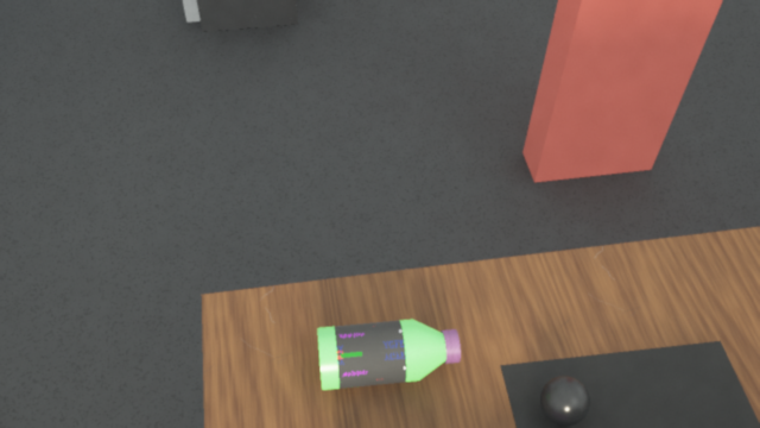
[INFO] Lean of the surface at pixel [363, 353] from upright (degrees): 62°
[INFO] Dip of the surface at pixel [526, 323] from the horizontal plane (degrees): 0°
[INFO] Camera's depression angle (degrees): 50°
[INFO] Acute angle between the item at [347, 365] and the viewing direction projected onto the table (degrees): 82°
